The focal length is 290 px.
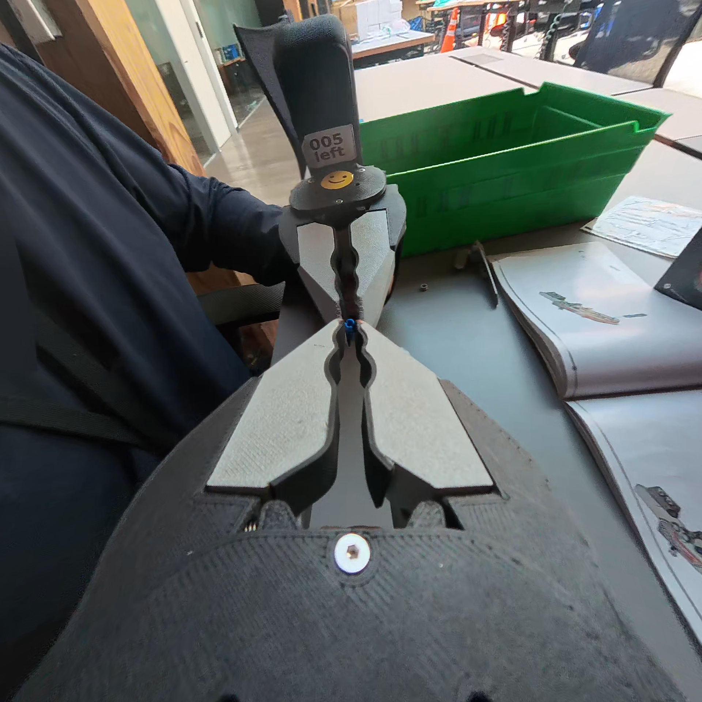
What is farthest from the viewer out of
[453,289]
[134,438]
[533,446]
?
[453,289]

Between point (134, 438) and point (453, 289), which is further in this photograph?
point (453, 289)

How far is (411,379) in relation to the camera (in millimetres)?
96

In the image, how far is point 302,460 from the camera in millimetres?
69

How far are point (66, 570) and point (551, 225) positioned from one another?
54.7 centimetres

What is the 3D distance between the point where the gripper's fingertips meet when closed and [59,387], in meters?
0.211

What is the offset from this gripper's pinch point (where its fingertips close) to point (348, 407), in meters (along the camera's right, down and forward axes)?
(-0.001, 0.061, 0.092)

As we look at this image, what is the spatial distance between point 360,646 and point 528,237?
423 mm

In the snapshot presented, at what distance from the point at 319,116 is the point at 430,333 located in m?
0.192

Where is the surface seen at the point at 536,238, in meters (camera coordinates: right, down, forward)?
(0.223, -0.135, 0.354)

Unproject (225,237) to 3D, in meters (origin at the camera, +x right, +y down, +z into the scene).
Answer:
(-0.164, -0.147, 0.384)

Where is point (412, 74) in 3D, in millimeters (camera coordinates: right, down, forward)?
(243, -1095, 1168)

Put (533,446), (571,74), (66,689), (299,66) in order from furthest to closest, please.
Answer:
(571,74), (533,446), (299,66), (66,689)

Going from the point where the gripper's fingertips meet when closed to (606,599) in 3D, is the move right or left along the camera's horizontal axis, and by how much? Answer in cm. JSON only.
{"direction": "right", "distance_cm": 4.2}

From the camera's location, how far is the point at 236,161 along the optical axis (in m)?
3.600

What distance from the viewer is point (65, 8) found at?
552 millimetres

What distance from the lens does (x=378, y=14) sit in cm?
282.2

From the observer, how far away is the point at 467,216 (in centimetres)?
33.5

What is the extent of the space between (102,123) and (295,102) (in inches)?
10.04

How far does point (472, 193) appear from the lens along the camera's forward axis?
31.2 cm

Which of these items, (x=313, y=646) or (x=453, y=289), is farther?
(x=453, y=289)

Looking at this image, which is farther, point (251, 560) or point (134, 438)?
point (134, 438)

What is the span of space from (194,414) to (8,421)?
0.391 ft

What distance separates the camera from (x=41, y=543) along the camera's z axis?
179mm

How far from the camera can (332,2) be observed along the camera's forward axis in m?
3.947

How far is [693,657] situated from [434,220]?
0.354 metres

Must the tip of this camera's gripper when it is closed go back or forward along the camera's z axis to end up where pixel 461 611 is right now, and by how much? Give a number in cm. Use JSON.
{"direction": "back", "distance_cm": 10.9}
